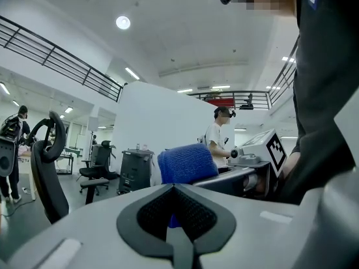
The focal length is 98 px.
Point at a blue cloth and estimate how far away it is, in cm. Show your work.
Pixel: (186, 164)
Endpoints: (160, 170), (213, 159)
Size in the image = √((213 - 160)² + (170 - 159)²) = 54 px
Actual size ≈ 8.3 cm
Distance = focal length · actual size / size in the image = 98 · 8.3 / 54 = 15.1 cm
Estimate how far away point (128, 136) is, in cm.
303.7
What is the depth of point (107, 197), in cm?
161.4
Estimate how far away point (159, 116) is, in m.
2.66
